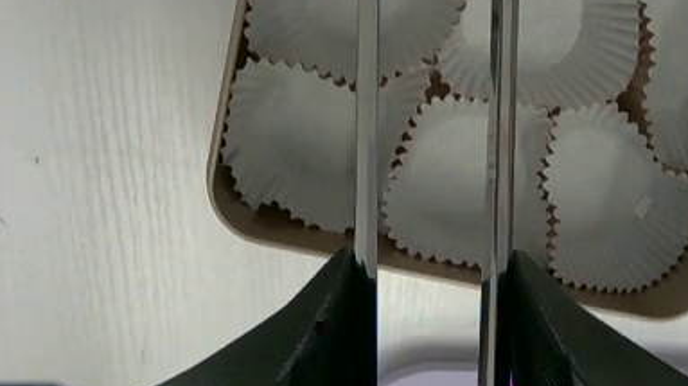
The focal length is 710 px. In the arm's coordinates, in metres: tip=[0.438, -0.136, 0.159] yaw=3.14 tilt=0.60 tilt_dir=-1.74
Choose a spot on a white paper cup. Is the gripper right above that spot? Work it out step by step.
White paper cup: at (627, 214)
Spot straight below the gripper: (399, 147)
Gap right in the image ~ 0.098 m
Gap up in the image ~ -0.038 m
Image right, in the arm's axes = (cos(yaw), sin(yaw)) = (cos(3.14), sin(3.14)) = (-1.000, 0.002)
Image up, in the arm's axes = (-sin(yaw), cos(yaw)) = (-0.002, -1.000)
Move = gap right * image right + gap up * image up = 0.098 * (-1.000, 0.002) + (-0.038) * (-0.002, -1.000) = (-0.098, 0.038) m
Goal = tip + move = (0.438, -0.136) + (-0.098, 0.038) = (0.340, -0.098) m
Length of the move = sqrt((-0.098)**2 + 0.038**2) = 0.105 m
Lined up (within 0.02 m)? 0.105 >= 0.02, so no
